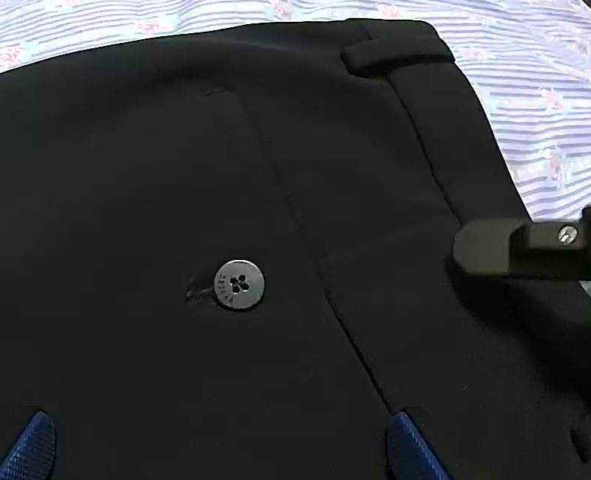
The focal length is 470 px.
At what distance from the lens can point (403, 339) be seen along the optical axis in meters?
0.135

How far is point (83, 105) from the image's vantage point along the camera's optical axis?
0.510 ft

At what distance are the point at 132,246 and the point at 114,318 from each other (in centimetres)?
2.4

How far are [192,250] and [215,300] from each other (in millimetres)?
18

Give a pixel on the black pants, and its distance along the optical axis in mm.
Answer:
[91, 258], 132 mm

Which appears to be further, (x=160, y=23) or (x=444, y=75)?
(x=160, y=23)

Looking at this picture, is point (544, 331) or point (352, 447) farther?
point (544, 331)

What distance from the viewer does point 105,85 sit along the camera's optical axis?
15.9cm

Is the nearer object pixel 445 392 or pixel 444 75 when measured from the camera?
pixel 445 392

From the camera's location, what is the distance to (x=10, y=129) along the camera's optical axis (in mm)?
148

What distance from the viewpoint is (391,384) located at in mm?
127

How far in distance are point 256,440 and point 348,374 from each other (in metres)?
0.032

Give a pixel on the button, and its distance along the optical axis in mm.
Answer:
[240,284], 136 mm

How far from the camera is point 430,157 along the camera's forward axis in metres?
0.165

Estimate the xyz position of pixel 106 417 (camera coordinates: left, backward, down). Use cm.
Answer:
(5.0, -11.0, 4.7)

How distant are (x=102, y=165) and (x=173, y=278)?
4.9 centimetres

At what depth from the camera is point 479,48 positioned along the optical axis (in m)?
0.298

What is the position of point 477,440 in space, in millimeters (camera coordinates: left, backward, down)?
(-56, -122, 57)

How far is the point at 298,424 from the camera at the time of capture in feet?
0.383
